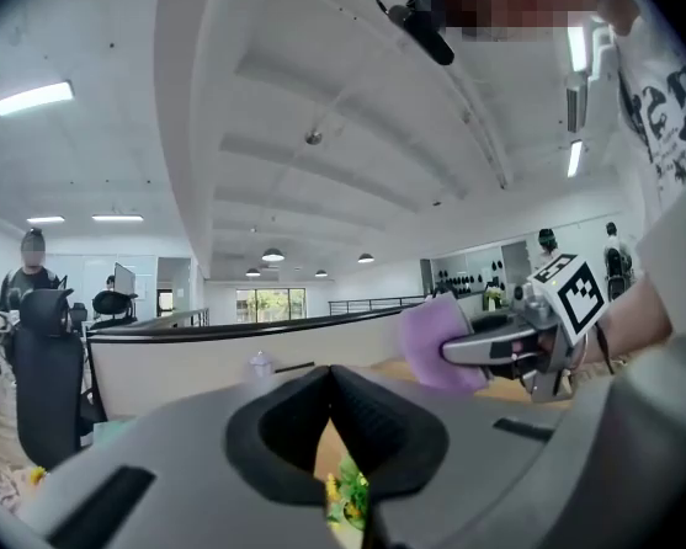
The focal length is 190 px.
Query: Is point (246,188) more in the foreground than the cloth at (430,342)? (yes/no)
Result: no
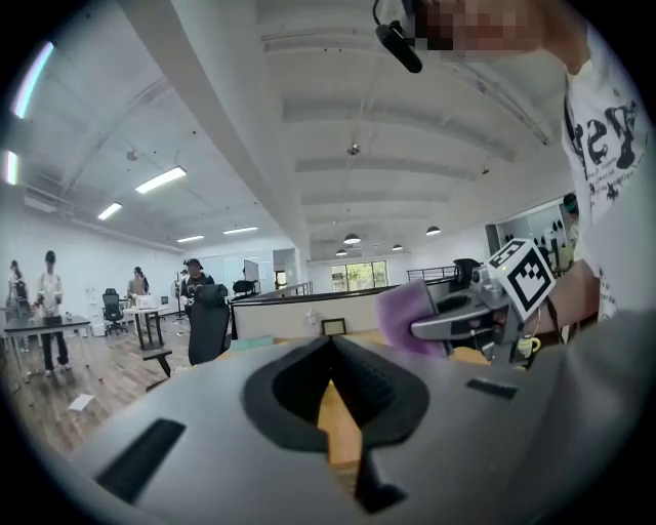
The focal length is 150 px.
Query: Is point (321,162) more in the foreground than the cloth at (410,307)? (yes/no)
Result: no
